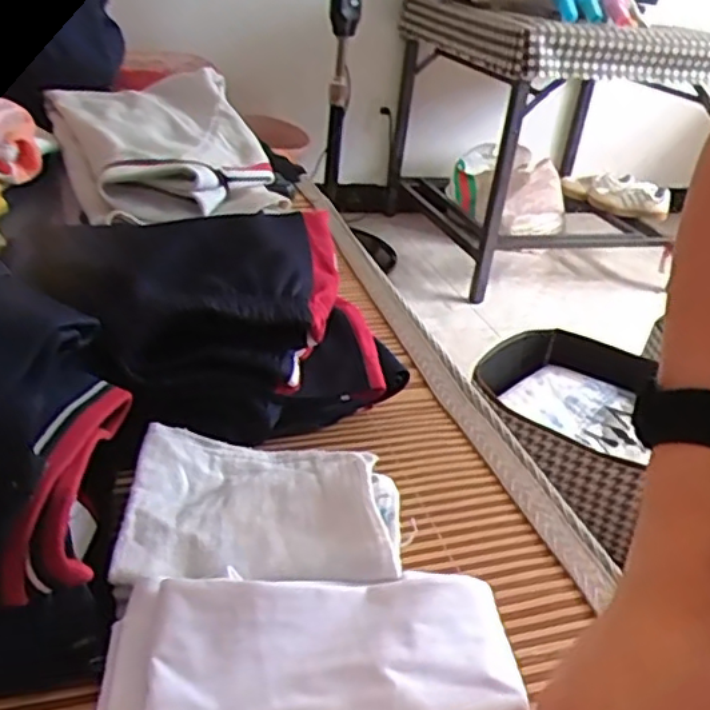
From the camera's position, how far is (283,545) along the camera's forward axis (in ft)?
1.27

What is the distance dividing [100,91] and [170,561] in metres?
0.60

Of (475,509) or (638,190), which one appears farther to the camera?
(638,190)

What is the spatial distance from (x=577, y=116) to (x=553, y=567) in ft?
7.00

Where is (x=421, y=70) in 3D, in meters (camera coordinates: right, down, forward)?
(0.194, -0.838, 2.221)

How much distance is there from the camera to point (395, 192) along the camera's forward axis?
271.1cm

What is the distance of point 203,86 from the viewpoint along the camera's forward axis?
830 mm

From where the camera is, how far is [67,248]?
1.700 ft

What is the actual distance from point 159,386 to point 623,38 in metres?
1.65

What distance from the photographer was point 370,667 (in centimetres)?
32.5

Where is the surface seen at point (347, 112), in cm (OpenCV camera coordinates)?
(-2.0, -67.1, 209.2)

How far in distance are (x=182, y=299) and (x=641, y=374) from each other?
1110 millimetres

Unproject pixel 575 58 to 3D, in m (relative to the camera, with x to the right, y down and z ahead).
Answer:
(0.487, -0.655, 1.667)

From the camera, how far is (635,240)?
7.057ft

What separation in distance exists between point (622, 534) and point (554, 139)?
62.05 inches

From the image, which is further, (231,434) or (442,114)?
(442,114)

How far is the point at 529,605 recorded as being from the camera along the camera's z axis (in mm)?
414

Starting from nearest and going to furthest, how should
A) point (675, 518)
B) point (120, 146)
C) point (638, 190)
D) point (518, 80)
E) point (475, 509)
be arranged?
point (675, 518) → point (475, 509) → point (120, 146) → point (518, 80) → point (638, 190)

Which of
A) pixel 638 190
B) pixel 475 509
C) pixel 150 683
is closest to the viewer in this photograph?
pixel 150 683

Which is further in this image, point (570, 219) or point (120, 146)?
point (570, 219)

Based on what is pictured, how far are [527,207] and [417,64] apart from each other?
53.7 centimetres

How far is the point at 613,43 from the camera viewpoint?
5.587 ft

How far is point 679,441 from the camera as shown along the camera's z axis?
27.3 centimetres
